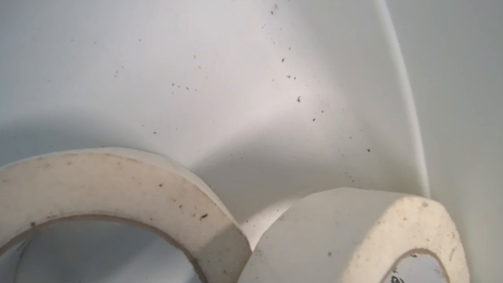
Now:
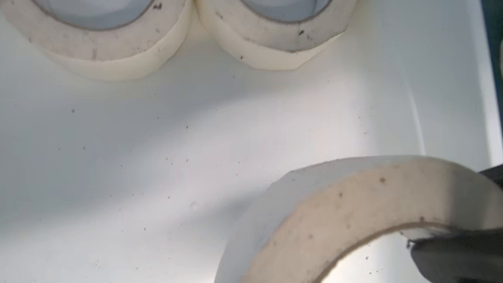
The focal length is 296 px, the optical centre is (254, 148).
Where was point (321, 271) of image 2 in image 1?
moved
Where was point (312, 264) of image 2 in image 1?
moved
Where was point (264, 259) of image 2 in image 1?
moved
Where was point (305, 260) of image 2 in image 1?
moved
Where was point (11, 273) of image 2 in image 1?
out of view
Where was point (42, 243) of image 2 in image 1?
out of view
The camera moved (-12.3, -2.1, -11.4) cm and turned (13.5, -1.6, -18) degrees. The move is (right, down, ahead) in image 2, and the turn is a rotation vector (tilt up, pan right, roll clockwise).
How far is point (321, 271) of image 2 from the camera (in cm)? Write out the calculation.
Match in image 1: it moved, so can't triangulate
Depth by eye ≈ 7.2 cm
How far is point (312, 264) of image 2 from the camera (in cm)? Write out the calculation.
Match in image 1: it moved, so can't triangulate
Depth by eye ≈ 7.2 cm
